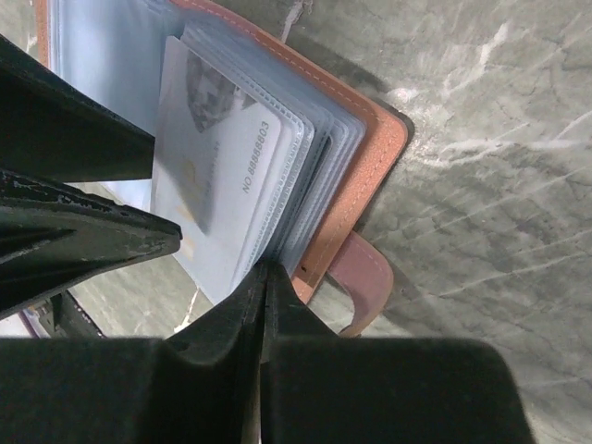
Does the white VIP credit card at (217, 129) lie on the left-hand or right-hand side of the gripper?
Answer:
left
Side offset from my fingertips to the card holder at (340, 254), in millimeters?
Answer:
right by 26 mm
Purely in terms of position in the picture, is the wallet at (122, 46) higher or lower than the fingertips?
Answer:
higher
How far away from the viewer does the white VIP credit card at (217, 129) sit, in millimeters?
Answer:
~124 mm
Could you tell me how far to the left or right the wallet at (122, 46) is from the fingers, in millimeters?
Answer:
left by 55 mm
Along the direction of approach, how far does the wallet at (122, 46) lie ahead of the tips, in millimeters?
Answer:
~63 mm
